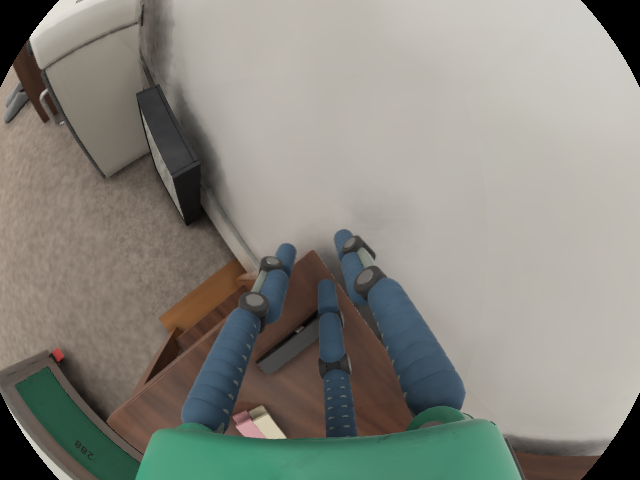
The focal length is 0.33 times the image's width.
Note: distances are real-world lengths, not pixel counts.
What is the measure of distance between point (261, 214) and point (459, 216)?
0.867ft

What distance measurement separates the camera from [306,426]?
16.7cm

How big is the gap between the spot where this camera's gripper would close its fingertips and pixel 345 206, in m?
0.055

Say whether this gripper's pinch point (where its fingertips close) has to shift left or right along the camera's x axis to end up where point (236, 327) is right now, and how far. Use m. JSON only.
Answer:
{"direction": "left", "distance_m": 0.033}

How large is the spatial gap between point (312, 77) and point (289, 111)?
40mm

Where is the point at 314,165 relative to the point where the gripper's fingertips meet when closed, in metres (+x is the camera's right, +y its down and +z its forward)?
(-0.004, -0.084, 0.008)

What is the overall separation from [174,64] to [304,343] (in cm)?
49.8

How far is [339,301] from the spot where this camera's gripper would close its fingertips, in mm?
70

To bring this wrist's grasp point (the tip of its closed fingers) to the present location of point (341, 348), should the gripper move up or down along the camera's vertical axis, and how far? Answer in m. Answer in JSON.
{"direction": "down", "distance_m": 0.044}

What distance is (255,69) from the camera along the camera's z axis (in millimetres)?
145

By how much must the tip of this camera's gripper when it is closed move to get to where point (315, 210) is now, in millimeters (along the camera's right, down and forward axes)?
(-4, -50, 45)

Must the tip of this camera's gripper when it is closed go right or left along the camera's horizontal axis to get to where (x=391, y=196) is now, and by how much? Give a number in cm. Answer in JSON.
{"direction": "right", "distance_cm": 5.0}

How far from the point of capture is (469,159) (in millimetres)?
88

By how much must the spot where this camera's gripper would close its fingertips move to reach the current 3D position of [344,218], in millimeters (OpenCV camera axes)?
(22, -40, 22)

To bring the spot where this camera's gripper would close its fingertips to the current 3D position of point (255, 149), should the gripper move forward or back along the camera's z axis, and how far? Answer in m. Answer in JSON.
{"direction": "forward", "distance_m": 0.055}

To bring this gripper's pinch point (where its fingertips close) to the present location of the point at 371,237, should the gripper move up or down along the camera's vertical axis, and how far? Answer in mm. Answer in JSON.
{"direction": "up", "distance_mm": 23}

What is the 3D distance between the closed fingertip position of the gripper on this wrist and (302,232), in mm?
96

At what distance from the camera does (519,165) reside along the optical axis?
68 mm

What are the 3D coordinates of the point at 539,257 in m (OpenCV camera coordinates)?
(0.130, 0.010, 0.078)

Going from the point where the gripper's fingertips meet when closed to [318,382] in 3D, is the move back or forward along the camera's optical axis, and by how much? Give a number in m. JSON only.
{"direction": "forward", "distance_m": 0.020}
